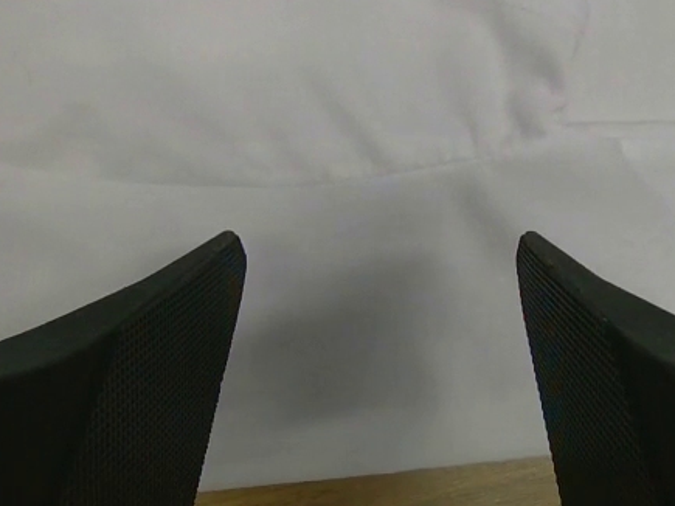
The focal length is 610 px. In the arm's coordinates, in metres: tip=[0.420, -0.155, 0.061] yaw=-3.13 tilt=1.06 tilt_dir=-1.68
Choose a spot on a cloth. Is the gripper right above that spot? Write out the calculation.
Cloth: at (266, 16)
Where the gripper would land: (353, 253)
Gap right in the image ≈ -0.029 m
Gap up in the image ≈ 0.076 m
Image right, in the arm's axes = (cos(yaw), sin(yaw)) = (cos(-3.13), sin(-3.13)) = (-1.000, -0.012)
Image up, in the arm's axes = (-sin(yaw), cos(yaw)) = (0.012, -1.000)
Move = gap right * image right + gap up * image up = -0.029 * (-1.000, -0.012) + 0.076 * (0.012, -1.000) = (0.030, -0.076) m
Goal = tip + move = (0.420, -0.155) + (0.030, -0.076) = (0.450, -0.231) m
Distance to move = sqrt(0.030^2 + (-0.076)^2) = 0.082 m
Lined up (within 0.02 m)? 0.082 >= 0.02, so no
